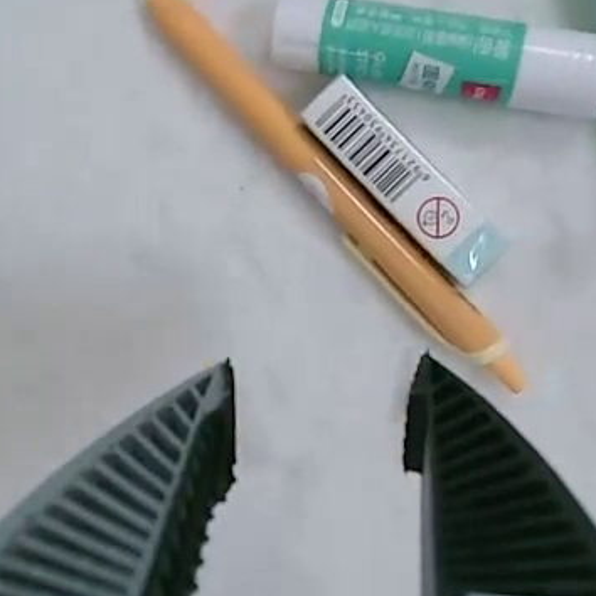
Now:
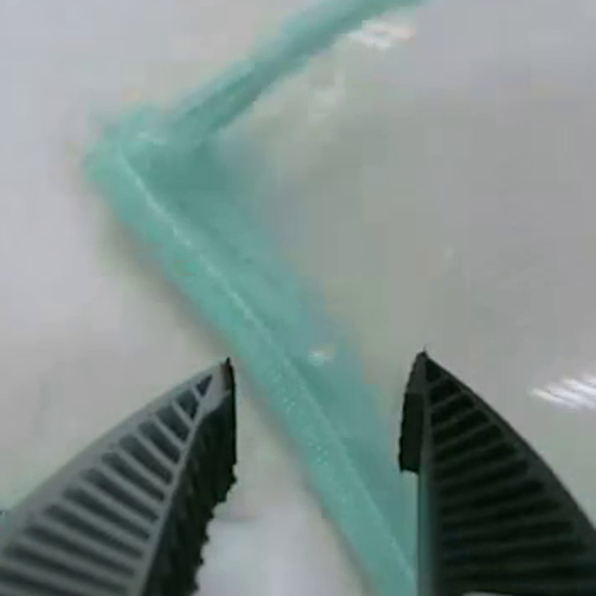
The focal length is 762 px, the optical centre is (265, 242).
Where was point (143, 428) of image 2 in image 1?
on the gripper
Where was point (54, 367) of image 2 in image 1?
out of view
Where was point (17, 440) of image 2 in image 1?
out of view
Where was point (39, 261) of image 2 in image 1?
out of view
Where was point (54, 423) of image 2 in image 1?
out of view
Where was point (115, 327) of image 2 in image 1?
out of view
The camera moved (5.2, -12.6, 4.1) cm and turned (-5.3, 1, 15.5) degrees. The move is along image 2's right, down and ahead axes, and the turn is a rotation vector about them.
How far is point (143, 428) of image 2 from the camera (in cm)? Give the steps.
Same point in image 1: it moves with the camera, so can't triangulate
Depth ≈ 11.1 cm
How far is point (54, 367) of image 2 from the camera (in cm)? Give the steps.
Same point in image 1: out of view, so can't triangulate
Depth ≈ 13.4 cm
